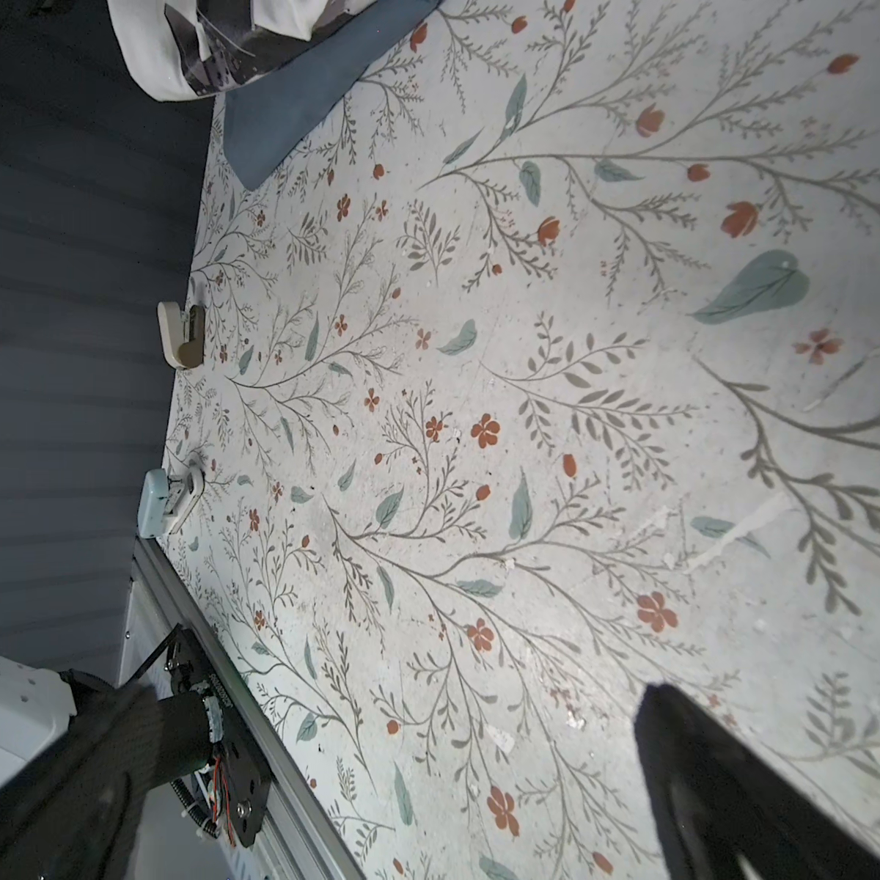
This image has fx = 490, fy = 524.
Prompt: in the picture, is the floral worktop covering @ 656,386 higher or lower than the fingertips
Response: higher

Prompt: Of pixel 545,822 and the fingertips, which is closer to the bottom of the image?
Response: pixel 545,822

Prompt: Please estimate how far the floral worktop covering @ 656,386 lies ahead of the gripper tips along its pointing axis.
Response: about 11.5 cm

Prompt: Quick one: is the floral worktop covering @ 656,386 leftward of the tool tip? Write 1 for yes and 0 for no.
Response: 0

